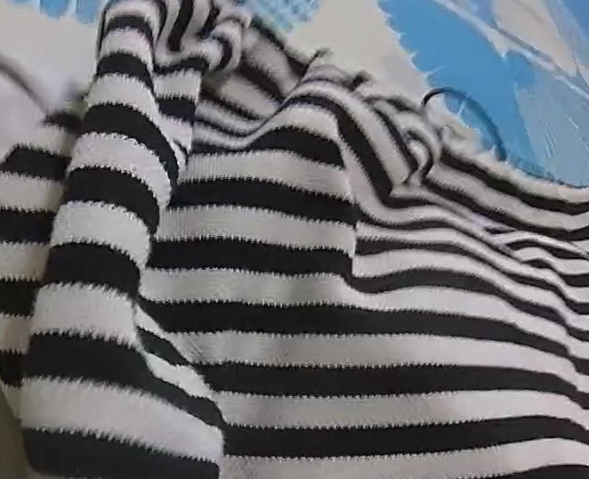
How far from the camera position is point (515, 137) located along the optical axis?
416mm

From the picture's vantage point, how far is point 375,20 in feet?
1.225

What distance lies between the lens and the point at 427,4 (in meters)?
0.433

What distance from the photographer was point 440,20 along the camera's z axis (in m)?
0.432

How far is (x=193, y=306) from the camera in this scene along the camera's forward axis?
0.524 ft

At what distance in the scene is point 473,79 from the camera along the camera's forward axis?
16.46 inches

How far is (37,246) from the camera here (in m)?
0.145
